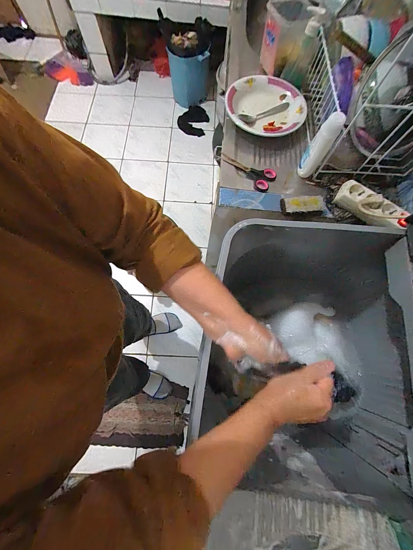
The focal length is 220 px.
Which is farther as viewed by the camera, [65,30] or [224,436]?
[65,30]

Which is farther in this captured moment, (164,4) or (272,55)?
(164,4)

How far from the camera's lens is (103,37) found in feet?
5.25

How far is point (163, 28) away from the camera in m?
1.33

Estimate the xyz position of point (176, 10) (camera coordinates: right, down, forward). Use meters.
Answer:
(-0.192, -1.694, 1.404)

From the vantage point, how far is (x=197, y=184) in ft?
4.79

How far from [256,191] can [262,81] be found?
34.1cm

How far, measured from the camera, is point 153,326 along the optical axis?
115.2 centimetres

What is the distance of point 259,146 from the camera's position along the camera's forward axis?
58.8 cm

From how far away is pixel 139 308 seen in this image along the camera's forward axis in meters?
0.74

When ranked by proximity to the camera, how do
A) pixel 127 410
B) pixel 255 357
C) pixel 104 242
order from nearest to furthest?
pixel 104 242 < pixel 255 357 < pixel 127 410

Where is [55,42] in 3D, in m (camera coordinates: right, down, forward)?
(-1.106, -1.709, 1.615)

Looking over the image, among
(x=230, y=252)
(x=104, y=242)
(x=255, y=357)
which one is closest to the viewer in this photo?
(x=104, y=242)

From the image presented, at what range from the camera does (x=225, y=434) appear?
0.26m

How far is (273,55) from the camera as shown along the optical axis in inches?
25.75

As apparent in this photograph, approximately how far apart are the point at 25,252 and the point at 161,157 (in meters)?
1.72

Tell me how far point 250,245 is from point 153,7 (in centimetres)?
182.6

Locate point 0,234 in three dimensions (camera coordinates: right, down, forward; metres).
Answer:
(-0.139, -0.027, 0.148)

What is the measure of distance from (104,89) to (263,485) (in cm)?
240.5

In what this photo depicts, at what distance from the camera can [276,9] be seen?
56.5 cm

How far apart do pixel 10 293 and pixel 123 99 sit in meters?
2.09

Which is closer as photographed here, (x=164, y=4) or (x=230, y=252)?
(x=230, y=252)

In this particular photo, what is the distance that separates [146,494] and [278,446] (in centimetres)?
33.9
